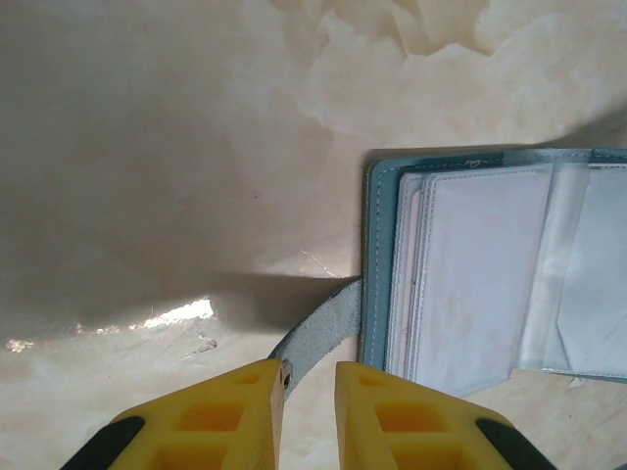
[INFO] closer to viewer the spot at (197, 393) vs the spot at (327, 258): the spot at (197, 393)
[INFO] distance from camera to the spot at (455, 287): 143 millimeters
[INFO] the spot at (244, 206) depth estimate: 112 millimeters
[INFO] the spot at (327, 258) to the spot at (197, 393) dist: 67 millimeters
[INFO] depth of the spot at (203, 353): 121 millimeters
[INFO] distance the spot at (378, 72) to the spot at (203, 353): 102 millimeters
